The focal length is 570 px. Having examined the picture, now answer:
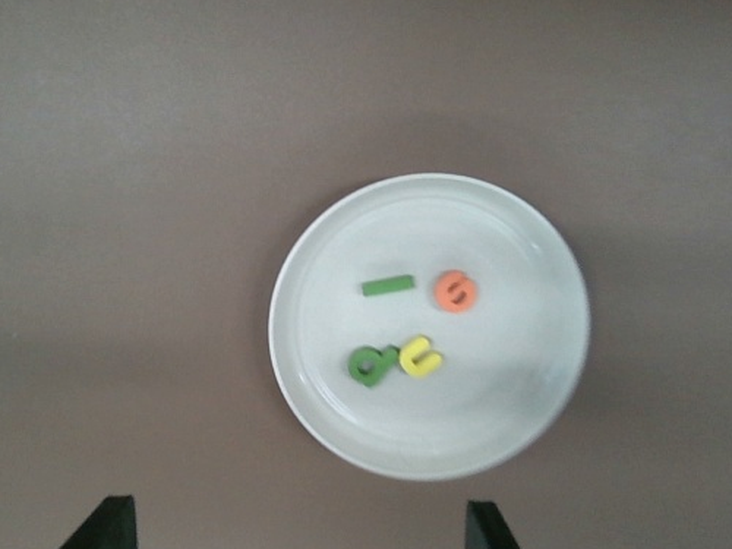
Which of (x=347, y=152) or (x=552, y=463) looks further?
(x=552, y=463)

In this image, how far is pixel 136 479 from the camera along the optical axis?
0.40 metres

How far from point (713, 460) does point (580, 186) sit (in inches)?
8.61

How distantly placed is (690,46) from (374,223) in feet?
0.71

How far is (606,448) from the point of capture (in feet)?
1.30

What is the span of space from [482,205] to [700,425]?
0.22 m

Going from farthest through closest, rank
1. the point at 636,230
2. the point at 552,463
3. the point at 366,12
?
the point at 552,463
the point at 636,230
the point at 366,12

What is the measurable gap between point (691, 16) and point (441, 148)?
0.16 metres

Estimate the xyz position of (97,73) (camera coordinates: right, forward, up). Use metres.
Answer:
(-0.166, 0.348, 0.124)

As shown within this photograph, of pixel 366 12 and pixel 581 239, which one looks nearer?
pixel 366 12

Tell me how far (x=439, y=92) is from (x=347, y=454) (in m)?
0.24

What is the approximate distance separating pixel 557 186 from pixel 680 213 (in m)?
0.08

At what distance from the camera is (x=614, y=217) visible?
14.50 inches

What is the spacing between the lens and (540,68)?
35.1 centimetres

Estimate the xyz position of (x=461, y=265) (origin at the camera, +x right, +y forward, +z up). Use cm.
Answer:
(6.1, 36.6, 0.5)

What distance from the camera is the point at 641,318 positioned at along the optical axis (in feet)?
1.25

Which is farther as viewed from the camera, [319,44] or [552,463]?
[552,463]

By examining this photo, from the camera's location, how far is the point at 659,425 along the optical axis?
394 mm

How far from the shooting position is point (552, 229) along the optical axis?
34.2 cm

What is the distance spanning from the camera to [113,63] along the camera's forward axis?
1.138 ft

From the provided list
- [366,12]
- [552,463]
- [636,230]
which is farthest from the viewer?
[552,463]

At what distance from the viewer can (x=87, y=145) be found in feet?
1.17

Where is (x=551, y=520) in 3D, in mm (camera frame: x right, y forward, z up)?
(134, 405, -179)
